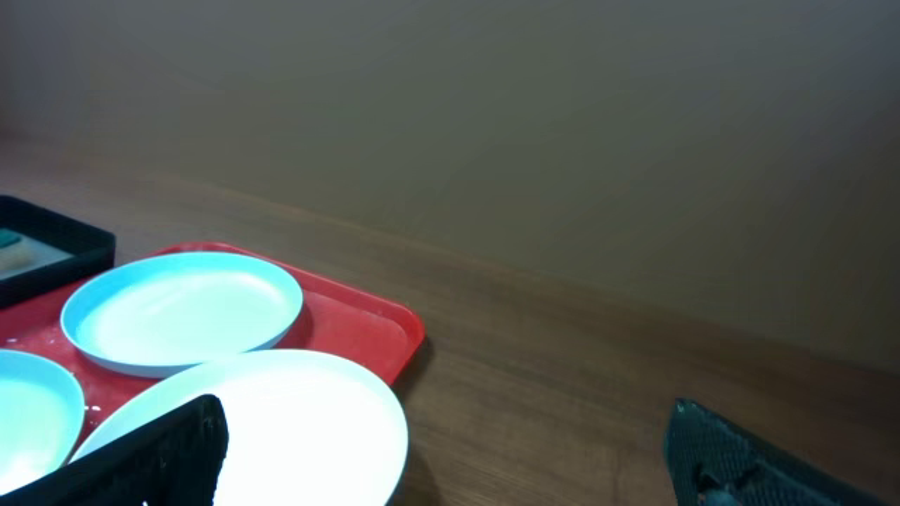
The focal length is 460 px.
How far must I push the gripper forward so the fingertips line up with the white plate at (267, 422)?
Something like 17 cm.
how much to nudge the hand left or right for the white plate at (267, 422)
Maybe 13 cm left.
